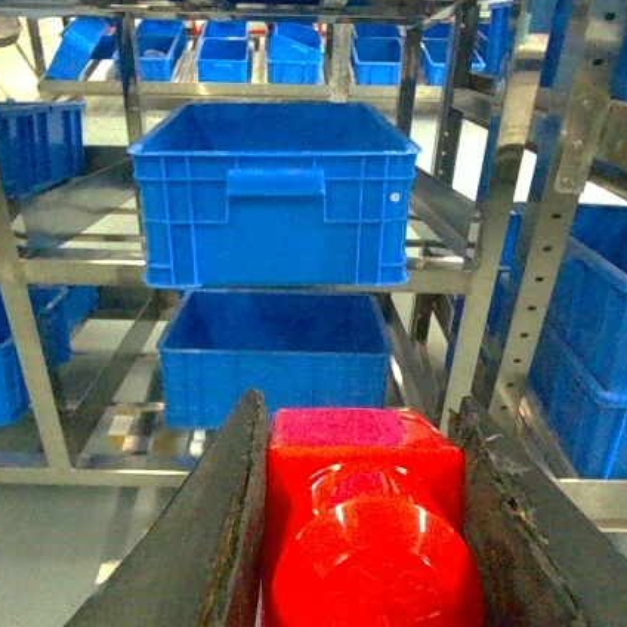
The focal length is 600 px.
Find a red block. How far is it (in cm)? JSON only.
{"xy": [365, 546], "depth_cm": 7.4}
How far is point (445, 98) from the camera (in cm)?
136.2
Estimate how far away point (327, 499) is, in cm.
8.3
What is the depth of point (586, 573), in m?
0.064
